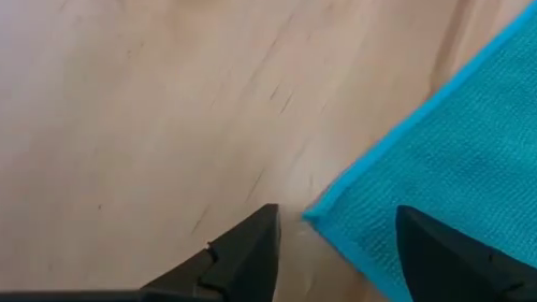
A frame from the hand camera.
gripper tip distance to the blue towel near column 514, row 159: 5.7 cm.
